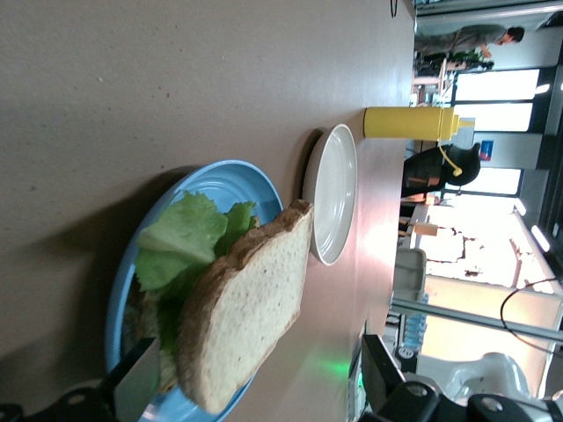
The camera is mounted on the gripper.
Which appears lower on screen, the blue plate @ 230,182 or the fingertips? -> The fingertips
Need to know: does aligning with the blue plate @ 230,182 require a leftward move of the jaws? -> Yes
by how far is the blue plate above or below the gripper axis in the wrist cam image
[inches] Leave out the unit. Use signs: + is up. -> +3.1
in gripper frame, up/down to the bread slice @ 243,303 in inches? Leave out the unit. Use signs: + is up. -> +0.6
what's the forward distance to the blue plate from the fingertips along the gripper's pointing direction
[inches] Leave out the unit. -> 4.5
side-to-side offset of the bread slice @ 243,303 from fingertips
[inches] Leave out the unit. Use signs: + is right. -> -0.4
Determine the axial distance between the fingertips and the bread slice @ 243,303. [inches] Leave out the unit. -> 0.6
